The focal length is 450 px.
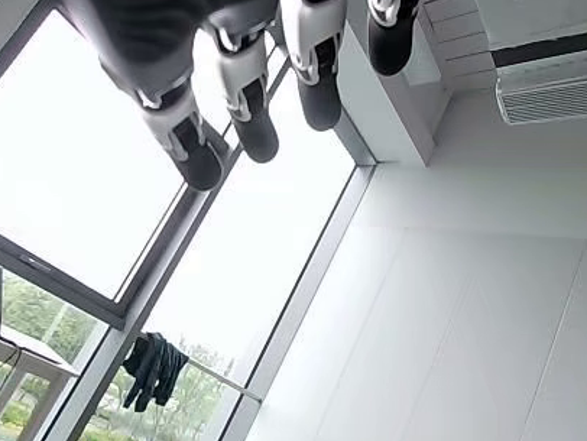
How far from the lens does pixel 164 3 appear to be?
2.37 inches

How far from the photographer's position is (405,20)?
0.488ft

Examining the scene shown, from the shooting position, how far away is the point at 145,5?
0.06 meters

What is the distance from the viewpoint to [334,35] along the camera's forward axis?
0.15 m

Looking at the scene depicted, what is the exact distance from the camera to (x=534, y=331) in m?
1.70

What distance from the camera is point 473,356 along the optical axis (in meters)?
1.76

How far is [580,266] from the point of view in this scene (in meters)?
1.75

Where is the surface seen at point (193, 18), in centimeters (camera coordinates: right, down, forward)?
(-1.3, -2.6, 6.3)

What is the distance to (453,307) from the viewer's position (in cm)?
191.2

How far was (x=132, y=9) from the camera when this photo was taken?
0.194 feet
